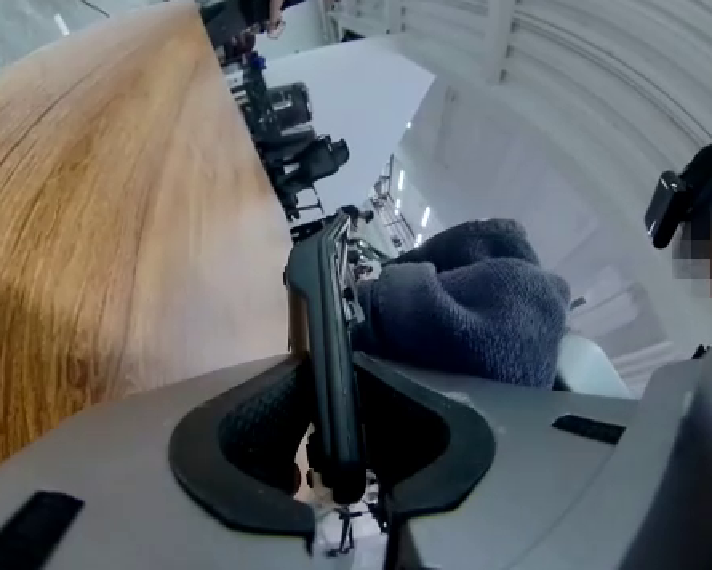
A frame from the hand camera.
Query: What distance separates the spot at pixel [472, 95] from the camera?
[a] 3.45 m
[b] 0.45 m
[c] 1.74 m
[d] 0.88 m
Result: [c]
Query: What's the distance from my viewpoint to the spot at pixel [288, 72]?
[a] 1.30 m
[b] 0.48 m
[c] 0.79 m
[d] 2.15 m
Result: [d]
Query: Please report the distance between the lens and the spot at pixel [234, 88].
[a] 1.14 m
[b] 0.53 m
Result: [a]
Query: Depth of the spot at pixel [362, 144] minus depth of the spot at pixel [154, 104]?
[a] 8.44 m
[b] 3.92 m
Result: [b]
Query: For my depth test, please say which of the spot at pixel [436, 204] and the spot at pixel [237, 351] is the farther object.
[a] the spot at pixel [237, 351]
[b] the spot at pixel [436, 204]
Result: [b]
